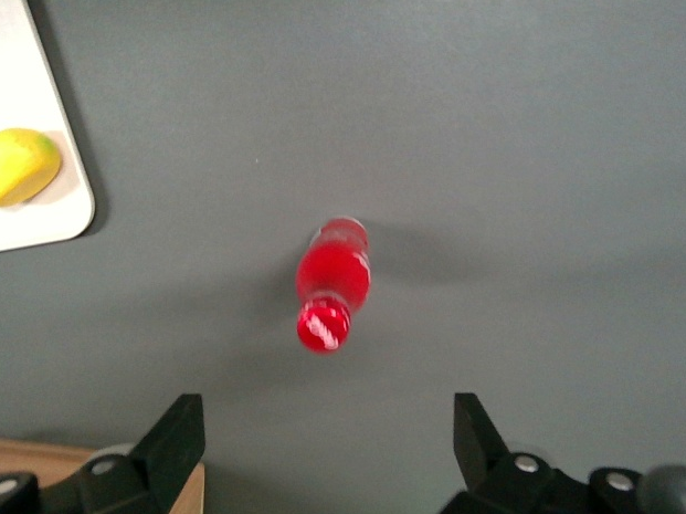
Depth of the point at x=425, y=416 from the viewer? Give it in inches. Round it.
Depth: 17 in.

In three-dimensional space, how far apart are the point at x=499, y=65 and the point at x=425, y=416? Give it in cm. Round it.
Roughly 33 cm in a straight line.

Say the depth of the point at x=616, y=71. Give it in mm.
340 mm.

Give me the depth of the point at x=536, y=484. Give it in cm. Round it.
Approximately 9 cm.

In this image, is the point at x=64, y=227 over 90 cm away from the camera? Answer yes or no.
no

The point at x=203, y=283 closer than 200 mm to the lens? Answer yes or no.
no

